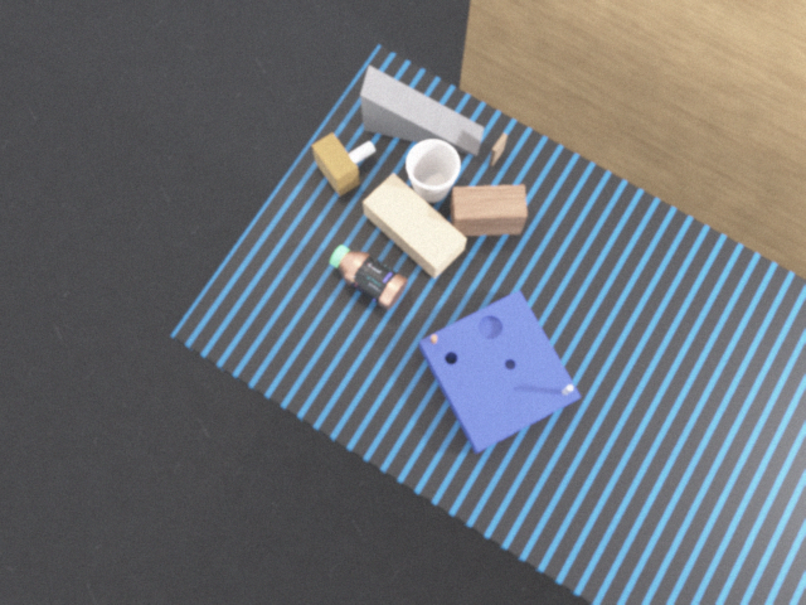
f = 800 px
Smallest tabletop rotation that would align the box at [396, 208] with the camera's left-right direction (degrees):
44
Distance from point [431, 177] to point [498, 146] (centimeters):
11
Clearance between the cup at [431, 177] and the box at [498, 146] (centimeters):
6
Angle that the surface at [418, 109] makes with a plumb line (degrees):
59
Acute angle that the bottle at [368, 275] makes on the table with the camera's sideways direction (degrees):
35
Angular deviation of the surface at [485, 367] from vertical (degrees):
90
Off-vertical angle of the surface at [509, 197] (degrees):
90
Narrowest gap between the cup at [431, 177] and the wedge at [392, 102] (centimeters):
3
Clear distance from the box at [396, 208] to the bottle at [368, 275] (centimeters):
3
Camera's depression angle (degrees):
75
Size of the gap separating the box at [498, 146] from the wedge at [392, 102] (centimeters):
2
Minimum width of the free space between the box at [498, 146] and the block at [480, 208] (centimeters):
6
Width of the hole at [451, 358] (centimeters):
2
